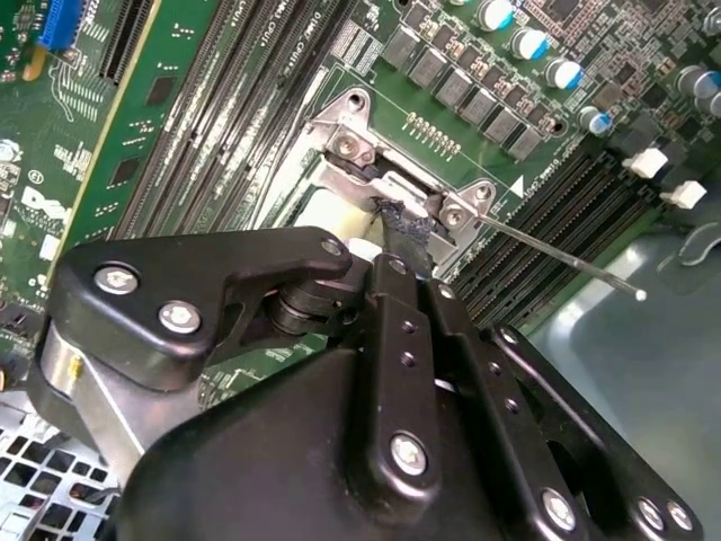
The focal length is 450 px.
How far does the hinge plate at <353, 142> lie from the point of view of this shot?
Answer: Its depth is about 5.8 inches.
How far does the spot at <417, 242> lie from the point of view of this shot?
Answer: Its depth is about 5.9 inches.
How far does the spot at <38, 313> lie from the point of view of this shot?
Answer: Its depth is about 7.7 inches.
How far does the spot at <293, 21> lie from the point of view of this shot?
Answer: Its depth is about 5.3 inches.
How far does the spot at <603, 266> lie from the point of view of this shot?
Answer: Its depth is about 7.0 inches.
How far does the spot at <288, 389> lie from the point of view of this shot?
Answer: Its depth is about 2.9 inches.
